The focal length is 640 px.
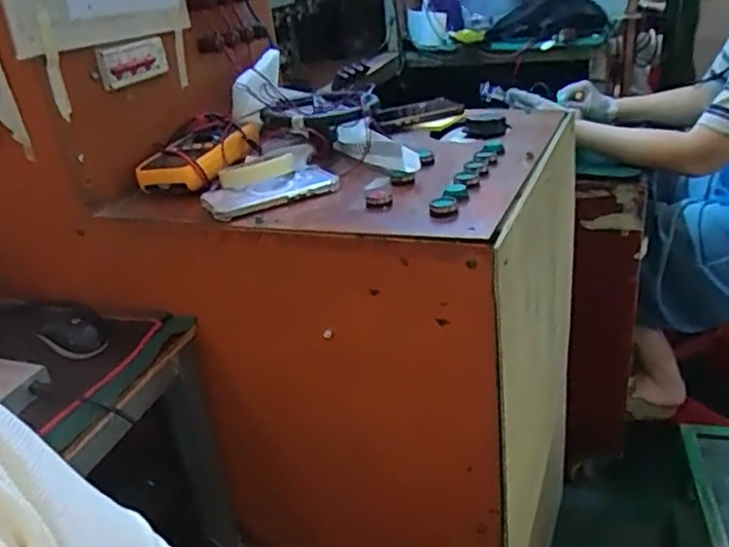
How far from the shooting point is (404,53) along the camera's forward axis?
63.60 inches

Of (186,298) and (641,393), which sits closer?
(186,298)

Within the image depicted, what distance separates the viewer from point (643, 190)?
1.04 meters

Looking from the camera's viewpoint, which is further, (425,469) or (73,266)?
(73,266)

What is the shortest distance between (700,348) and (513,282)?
48.12 inches

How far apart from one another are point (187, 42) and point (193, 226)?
335mm

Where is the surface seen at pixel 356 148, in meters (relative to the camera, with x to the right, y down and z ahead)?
(-0.010, -0.162, 0.835)

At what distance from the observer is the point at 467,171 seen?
0.74m

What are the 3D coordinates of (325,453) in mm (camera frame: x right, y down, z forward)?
(-47, 221, 789)

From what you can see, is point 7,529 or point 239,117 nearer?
point 7,529

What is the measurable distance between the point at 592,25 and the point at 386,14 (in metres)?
0.47

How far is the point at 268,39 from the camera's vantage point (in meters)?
1.01

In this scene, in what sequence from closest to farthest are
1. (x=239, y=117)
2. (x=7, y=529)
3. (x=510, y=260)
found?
(x=7, y=529)
(x=510, y=260)
(x=239, y=117)

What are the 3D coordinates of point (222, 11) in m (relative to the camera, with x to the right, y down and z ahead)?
(-0.208, -0.385, 0.947)

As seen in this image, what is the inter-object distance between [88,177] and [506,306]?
504 millimetres

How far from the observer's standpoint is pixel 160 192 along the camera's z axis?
797 mm

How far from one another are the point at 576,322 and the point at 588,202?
1.043 feet

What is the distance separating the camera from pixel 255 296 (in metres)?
0.73

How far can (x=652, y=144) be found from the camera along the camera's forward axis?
3.685 ft

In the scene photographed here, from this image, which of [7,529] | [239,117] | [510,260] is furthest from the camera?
[239,117]

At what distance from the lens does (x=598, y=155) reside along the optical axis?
1.18 meters

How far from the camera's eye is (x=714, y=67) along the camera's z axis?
1.32 m

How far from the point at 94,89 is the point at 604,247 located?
85.8cm
